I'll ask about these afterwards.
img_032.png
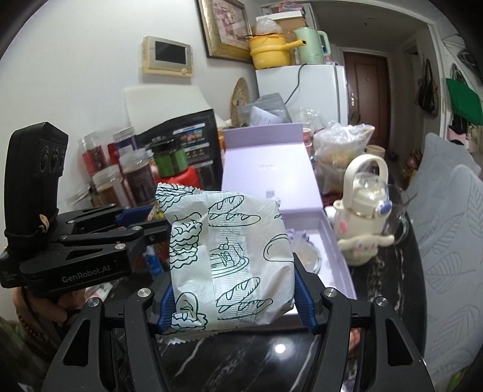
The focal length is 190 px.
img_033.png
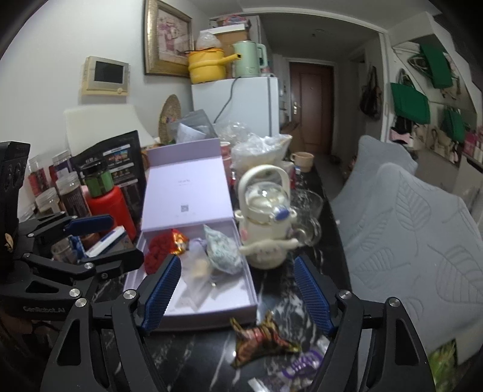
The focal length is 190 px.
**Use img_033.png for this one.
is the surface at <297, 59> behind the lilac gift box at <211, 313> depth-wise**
Yes

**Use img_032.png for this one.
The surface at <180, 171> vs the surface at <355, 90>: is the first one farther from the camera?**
No

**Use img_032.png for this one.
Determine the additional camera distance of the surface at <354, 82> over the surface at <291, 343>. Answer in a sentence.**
Along the viewing axis, the surface at <354, 82> lies beyond the surface at <291, 343> by 2.215 metres.

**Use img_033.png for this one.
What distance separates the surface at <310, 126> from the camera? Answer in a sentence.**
The image puts the surface at <310, 126> at a depth of 3.384 metres.

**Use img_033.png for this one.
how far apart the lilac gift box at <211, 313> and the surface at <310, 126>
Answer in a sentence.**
The vector from the lilac gift box at <211, 313> to the surface at <310, 126> has a length of 3.943 metres.

